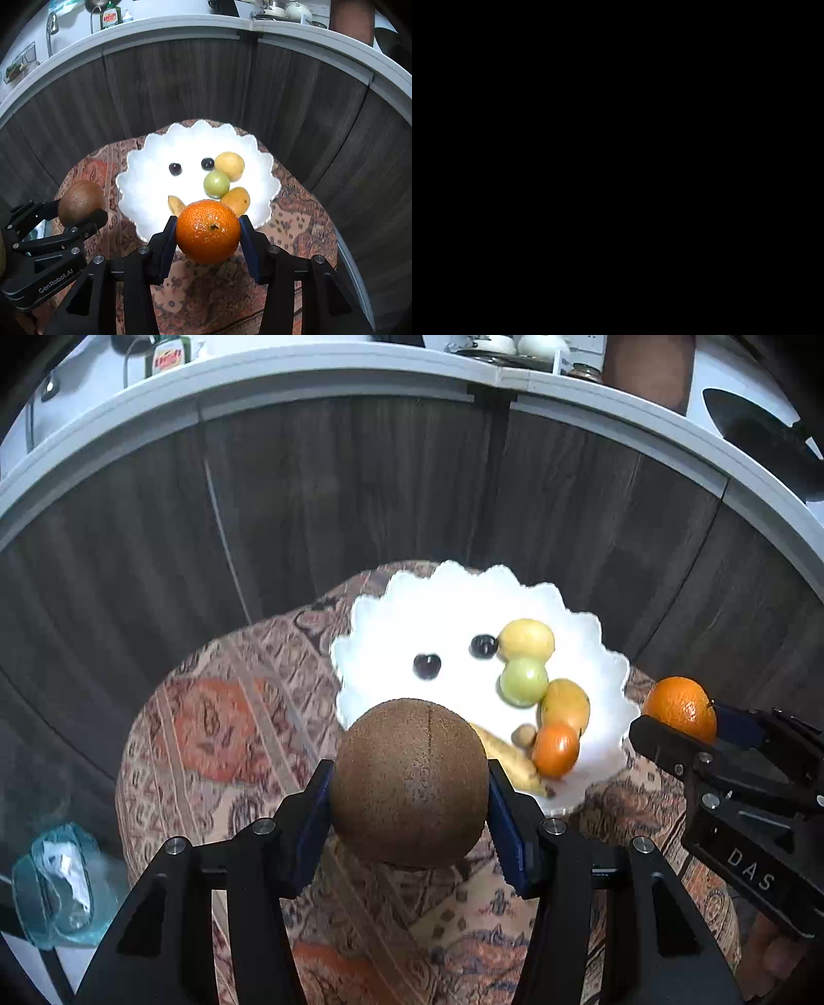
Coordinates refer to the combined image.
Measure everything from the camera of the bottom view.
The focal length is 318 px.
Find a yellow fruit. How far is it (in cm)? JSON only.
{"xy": [526, 640], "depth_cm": 30.1}
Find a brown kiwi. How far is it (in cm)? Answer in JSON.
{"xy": [408, 783], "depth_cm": 8.6}
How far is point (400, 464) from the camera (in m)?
0.381
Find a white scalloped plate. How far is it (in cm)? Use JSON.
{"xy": [391, 623], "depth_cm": 32.0}
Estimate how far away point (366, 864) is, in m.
0.212
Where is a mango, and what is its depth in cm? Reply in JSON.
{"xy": [565, 702], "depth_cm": 26.5}
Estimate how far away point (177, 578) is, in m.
0.300
